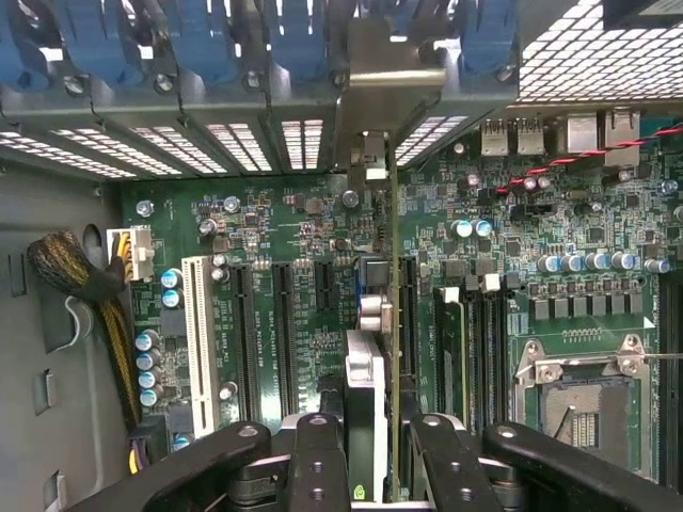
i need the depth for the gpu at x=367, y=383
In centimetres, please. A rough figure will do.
The gpu at x=367, y=383 is at a depth of 12 centimetres.
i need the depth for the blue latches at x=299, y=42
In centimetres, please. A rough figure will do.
The blue latches at x=299, y=42 is at a depth of 9 centimetres.
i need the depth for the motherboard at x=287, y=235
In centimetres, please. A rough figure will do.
The motherboard at x=287, y=235 is at a depth of 21 centimetres.
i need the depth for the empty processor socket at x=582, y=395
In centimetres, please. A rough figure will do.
The empty processor socket at x=582, y=395 is at a depth of 22 centimetres.
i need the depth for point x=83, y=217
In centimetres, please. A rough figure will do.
Point x=83, y=217 is at a depth of 18 centimetres.
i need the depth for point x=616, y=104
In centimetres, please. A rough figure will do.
Point x=616, y=104 is at a depth of 18 centimetres.
